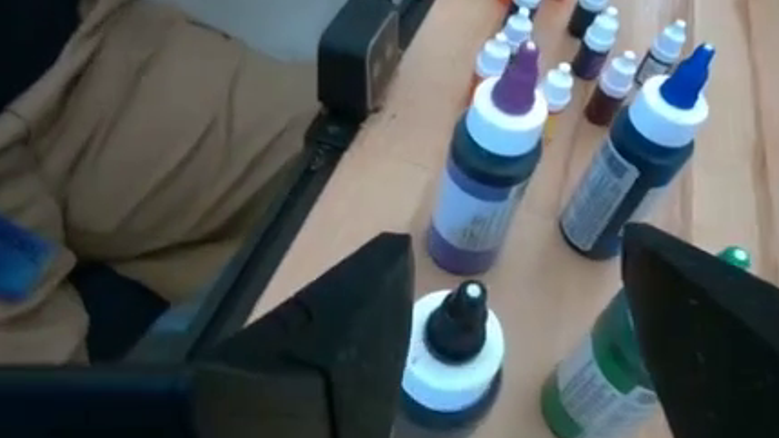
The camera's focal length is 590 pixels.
<question>In the direction the gripper is pointing, how far off is the purple bottle seen at (x=489, y=179)? Use a full sentence.</question>
<answer>In the pointing direction, the distance still to close between the jaws and the purple bottle seen at (x=489, y=179) is 4.1 inches.</answer>
